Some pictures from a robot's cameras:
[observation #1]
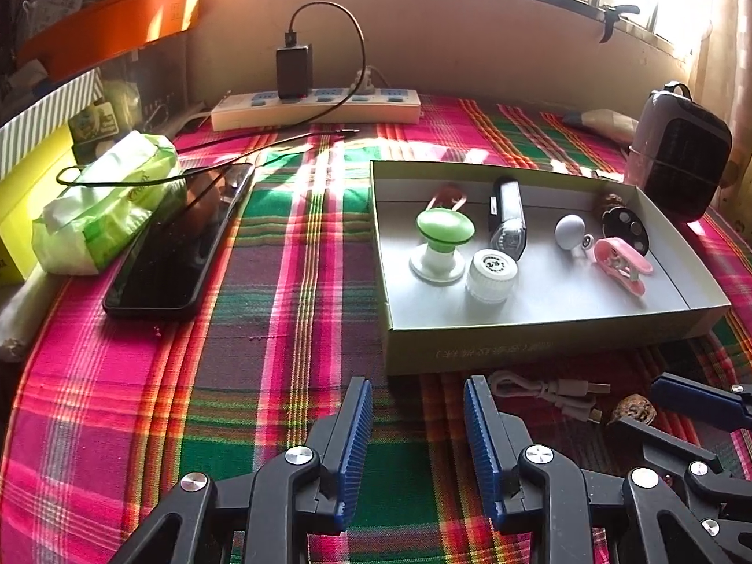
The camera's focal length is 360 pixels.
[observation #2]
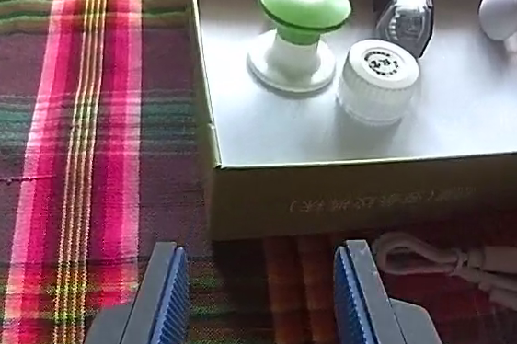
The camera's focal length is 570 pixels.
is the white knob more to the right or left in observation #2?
Right.
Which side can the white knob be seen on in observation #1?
Right.
